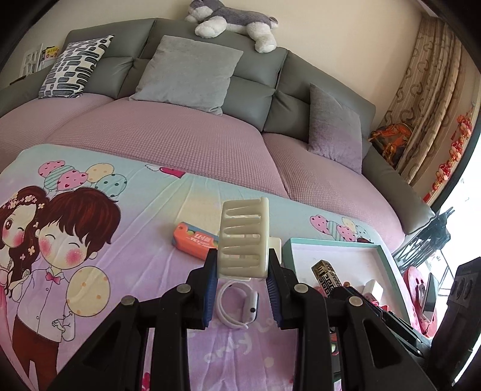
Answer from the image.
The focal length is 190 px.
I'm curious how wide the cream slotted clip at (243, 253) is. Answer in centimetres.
about 3.0cm

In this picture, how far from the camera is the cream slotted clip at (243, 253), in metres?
about 0.102m

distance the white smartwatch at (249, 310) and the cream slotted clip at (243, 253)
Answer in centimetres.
about 11.4cm

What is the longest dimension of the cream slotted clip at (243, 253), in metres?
about 0.048m

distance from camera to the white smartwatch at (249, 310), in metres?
about 0.177m

